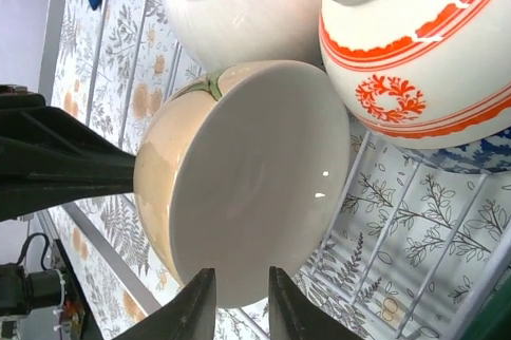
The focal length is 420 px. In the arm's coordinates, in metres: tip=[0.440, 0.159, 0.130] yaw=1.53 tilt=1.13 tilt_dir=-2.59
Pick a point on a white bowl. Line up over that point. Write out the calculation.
White bowl: pixel (231, 14)
Spot straight below the gripper: (408, 256)
Gap right in the image ≈ -0.048 m
Gap up in the image ≈ 0.122 m
Image right, in the arm's axes = (cos(yaw), sin(yaw)) = (cos(1.53), sin(1.53)) = (0.041, 0.999)
Image up, in the arm's axes = (-sin(yaw), cos(yaw)) = (-0.999, 0.041)
Move = gap right · image right + gap up · image up = -0.048 · (0.041, 0.999) + 0.122 · (-0.999, 0.041) = (-0.124, -0.043) m
Target = tip + move = (0.440, 0.159) + (-0.124, -0.043) = (0.316, 0.116) m
Length of the move = √((-0.124)² + (-0.043)²) = 0.131 m
Lined up to begin with (within 0.02 m)? 0.131 ≥ 0.02, so no
